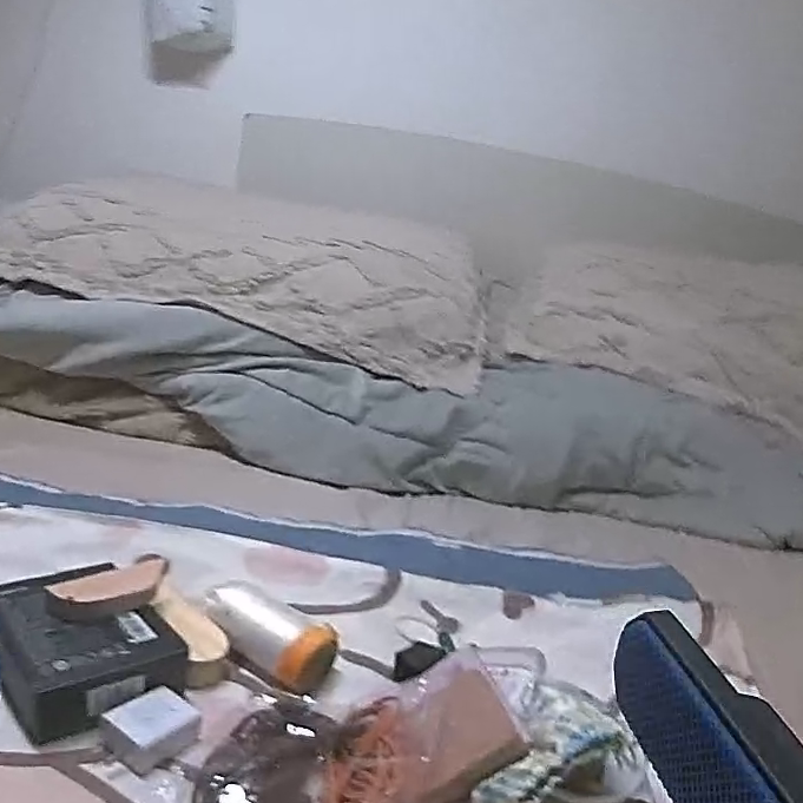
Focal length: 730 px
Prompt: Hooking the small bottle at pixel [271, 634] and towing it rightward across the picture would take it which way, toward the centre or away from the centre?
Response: toward the centre

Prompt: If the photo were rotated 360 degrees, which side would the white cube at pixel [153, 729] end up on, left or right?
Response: left

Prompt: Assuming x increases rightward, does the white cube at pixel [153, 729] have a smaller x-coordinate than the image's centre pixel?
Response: yes

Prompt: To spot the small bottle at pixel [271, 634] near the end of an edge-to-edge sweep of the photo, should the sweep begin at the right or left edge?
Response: right

